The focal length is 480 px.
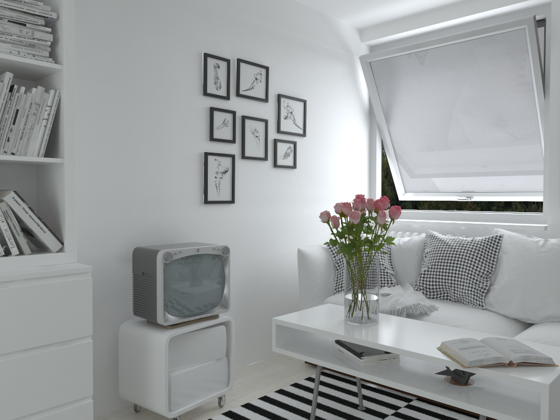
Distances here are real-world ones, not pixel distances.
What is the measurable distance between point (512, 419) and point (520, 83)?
246 cm

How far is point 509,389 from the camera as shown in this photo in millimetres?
1823

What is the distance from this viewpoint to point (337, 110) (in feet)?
12.5

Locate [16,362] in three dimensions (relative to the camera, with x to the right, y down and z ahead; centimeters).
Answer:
(-94, 54, 173)

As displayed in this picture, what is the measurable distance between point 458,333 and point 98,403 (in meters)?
1.76

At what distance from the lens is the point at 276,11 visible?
330 cm

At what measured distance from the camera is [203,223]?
2875 millimetres

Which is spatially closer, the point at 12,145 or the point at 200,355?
the point at 12,145

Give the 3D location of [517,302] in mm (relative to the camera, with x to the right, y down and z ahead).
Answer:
(1303, 508, 2659)

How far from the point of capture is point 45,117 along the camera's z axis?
6.43 feet

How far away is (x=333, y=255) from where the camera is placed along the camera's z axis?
3.31 m

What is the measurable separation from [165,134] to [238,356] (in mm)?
1464

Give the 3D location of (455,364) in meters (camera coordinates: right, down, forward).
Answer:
(0.62, 0.55, 1.72)

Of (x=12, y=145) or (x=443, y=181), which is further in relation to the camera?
(x=443, y=181)

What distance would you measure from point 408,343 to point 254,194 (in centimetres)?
155

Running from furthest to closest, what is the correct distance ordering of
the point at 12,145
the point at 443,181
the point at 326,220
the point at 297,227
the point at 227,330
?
1. the point at 443,181
2. the point at 297,227
3. the point at 227,330
4. the point at 326,220
5. the point at 12,145

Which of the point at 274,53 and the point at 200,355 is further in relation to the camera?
the point at 274,53

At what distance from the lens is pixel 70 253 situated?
2.00m

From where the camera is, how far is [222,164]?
2.96 metres

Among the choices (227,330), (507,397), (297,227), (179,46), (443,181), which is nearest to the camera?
(507,397)

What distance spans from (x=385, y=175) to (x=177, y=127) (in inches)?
262

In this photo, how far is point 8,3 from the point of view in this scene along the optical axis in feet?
6.08

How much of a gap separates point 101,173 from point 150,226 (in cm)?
39
